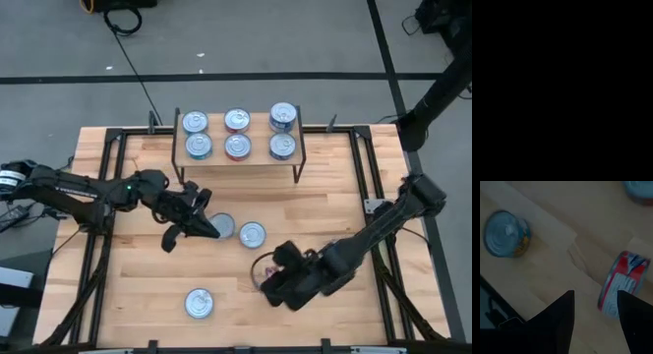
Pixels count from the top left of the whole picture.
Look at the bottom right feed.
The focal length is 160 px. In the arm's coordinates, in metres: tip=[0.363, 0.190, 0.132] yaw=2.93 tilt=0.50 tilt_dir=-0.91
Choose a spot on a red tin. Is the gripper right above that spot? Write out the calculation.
Red tin: pixel (622, 284)
Where the gripper would land: (614, 283)
Error right in the image ≈ 0.008 m
Error up in the image ≈ 0.000 m
Image right, in the arm's axes = (cos(yaw), sin(yaw)) = (cos(2.93), sin(2.93)) = (-0.978, 0.210)
Image up, in the arm's axes = (-sin(yaw), cos(yaw)) = (-0.210, -0.978)
Move = error right * image right + error up * image up = 0.008 * (-0.978, 0.210) + 0.000 * (-0.210, -0.978) = (-0.008, 0.002) m
Goal = tip + move = (0.363, 0.190) + (-0.008, 0.002) = (0.355, 0.192) m
Length of the move = sqrt((-0.008)^2 + 0.002^2) = 0.008 m
Lined up (within 0.02 m)? 0.008 < 0.02, so yes
